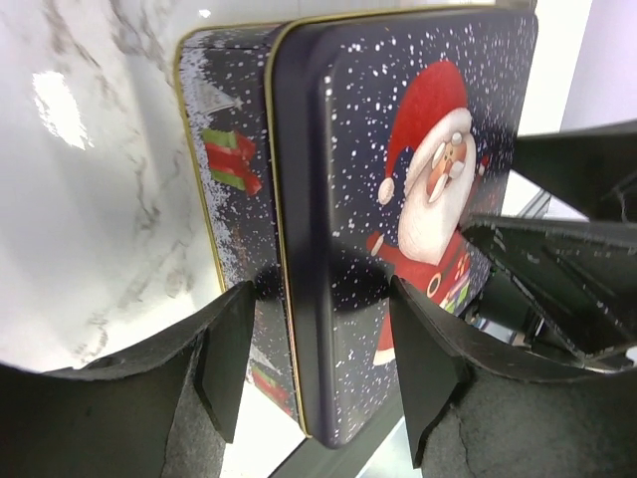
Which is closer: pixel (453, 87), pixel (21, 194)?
pixel (21, 194)

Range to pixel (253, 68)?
approx. 10 cm

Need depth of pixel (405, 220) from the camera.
approx. 14 cm

